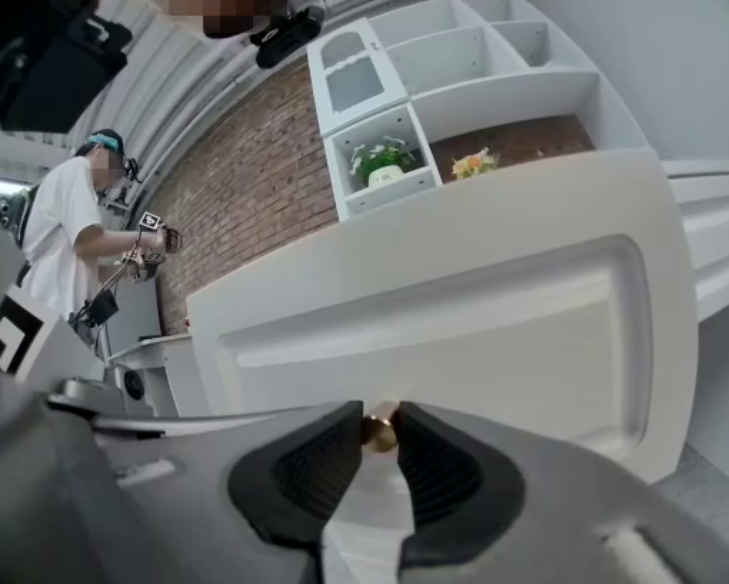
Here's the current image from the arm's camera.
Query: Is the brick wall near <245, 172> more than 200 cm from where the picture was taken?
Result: no
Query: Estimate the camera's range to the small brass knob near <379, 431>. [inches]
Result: around 4 in
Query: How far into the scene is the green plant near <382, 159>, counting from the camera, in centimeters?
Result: around 59 cm
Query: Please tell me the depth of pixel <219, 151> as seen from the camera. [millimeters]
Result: around 1321 mm
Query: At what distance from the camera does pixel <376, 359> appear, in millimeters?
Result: around 112 mm
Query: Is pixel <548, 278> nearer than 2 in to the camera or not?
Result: no
